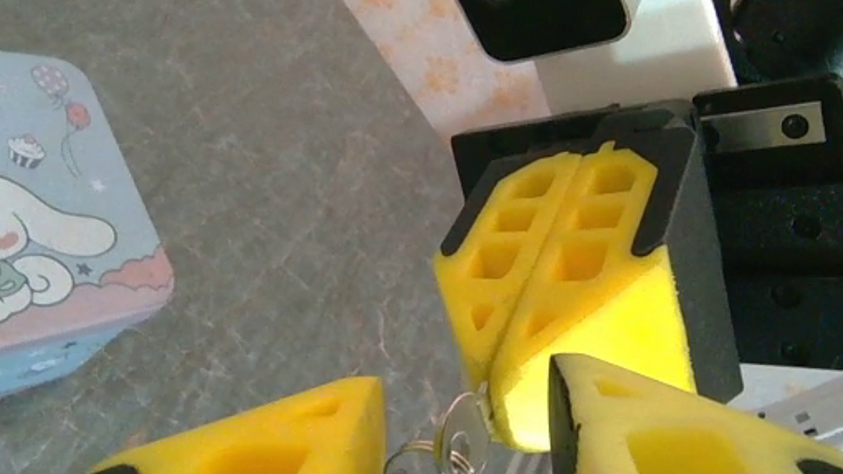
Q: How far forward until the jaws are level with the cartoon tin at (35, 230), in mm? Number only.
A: 134
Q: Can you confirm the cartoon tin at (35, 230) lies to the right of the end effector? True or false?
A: false
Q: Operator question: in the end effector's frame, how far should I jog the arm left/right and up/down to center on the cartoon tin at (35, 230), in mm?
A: left 162 / down 62
